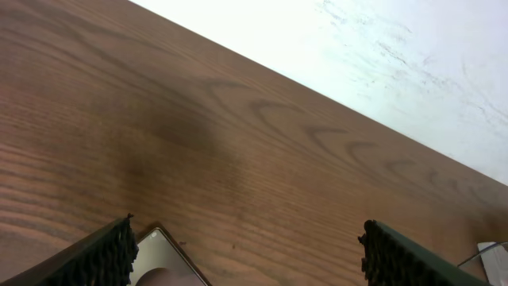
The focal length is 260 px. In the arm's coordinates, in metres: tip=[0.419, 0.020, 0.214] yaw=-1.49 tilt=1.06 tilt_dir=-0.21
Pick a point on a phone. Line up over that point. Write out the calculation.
Phone: pixel (164, 268)
Going straight down, the gripper lands at: (156, 271)
Error right in the picture ≈ 0.008 m
Error up in the picture ≈ 0.003 m
Picture right, in the arm's axes = (cos(yaw), sin(yaw)) = (cos(-1.49), sin(-1.49)) = (0.081, -0.997)
Picture up, in the arm's axes = (-sin(yaw), cos(yaw)) = (0.997, 0.081)
Move = error right × picture right + error up × picture up = 0.008 × (0.081, -0.997) + 0.003 × (0.997, 0.081) = (0.004, -0.008) m
Goal = tip + move = (0.419, 0.020) + (0.004, -0.008) = (0.423, 0.012) m
Distance to move = √(0.004² + (-0.008)²) = 0.009 m
Already lined up (within 0.02 m)? 0.009 < 0.02, so yes
